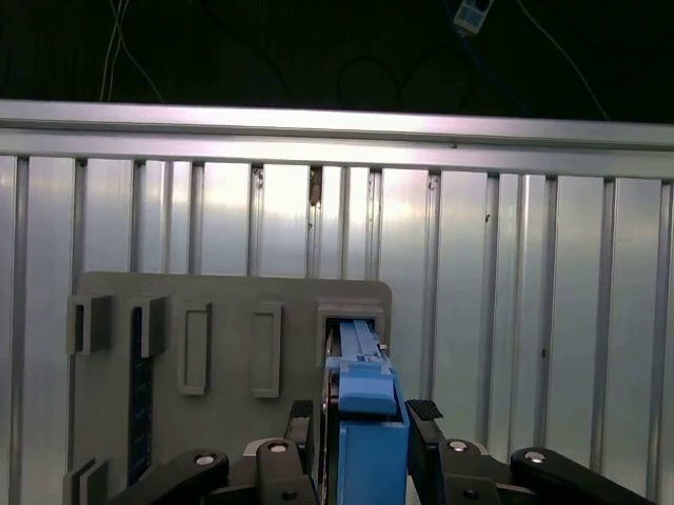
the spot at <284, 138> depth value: 283 mm
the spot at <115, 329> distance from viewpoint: 273 mm
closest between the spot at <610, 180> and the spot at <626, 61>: the spot at <610, 180>
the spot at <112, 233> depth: 282 mm
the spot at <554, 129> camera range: 280 mm
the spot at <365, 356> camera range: 155 mm
